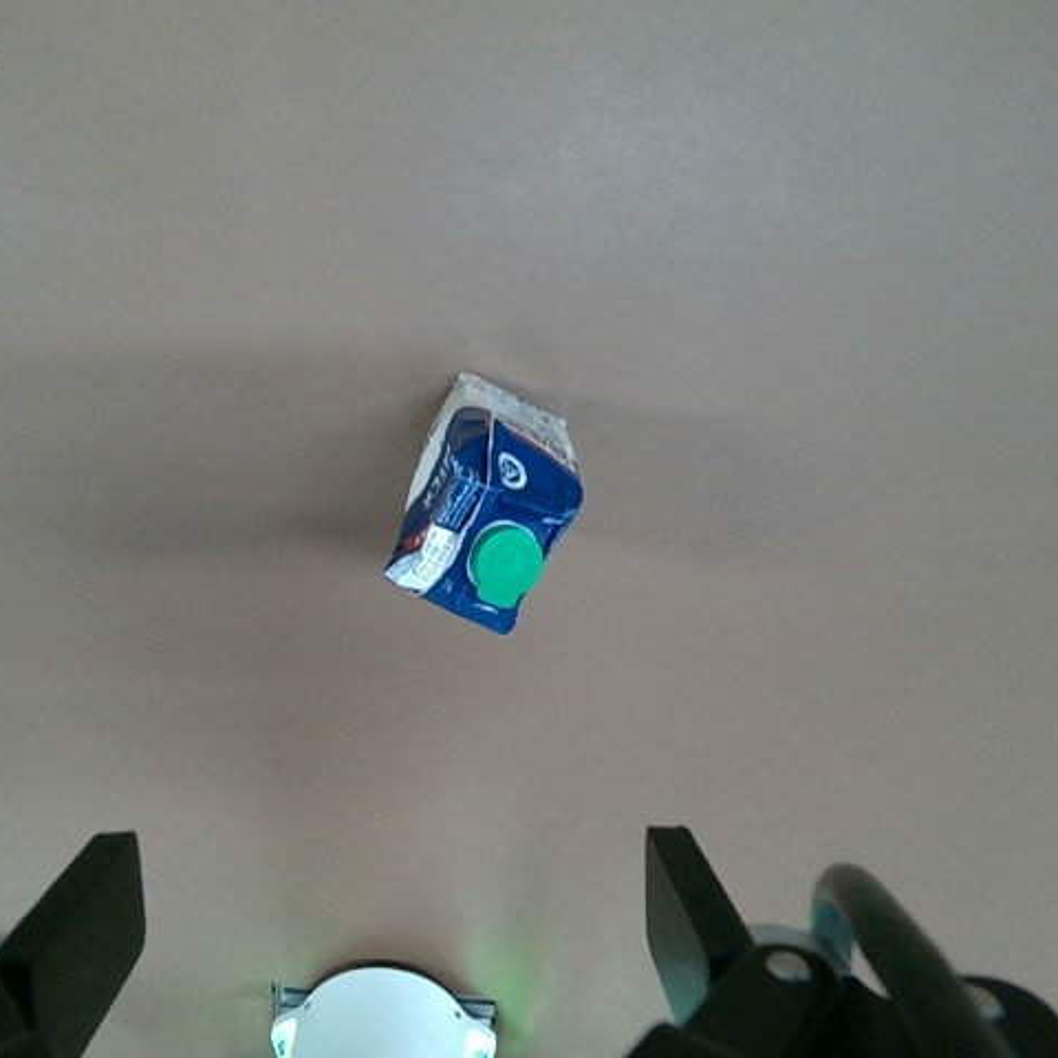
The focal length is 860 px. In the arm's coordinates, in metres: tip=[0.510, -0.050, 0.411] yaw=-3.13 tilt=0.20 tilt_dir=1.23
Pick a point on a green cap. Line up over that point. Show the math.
Green cap: at (505, 556)
Spot straight below the gripper: (454, 522)
Offset right in the picture ≈ 0.022 m
Offset up in the picture ≈ -0.016 m
Picture right, in the arm's axes = (cos(yaw), sin(yaw)) = (cos(-3.13), sin(-3.13)) = (-1.000, -0.012)
Picture up, in the arm's axes = (-sin(yaw), cos(yaw)) = (0.012, -1.000)
Move = offset right × picture right + offset up × picture up = 0.022 × (-1.000, -0.012) + (-0.016) × (0.012, -1.000) = (-0.022, 0.016) m
Goal = tip + move = (0.510, -0.050) + (-0.022, 0.016) = (0.488, -0.034) m
Distance to move = √((-0.022)² + 0.016²) = 0.027 m
Lined up to begin with (within 0.02 m)? 0.027 ≥ 0.02, so no
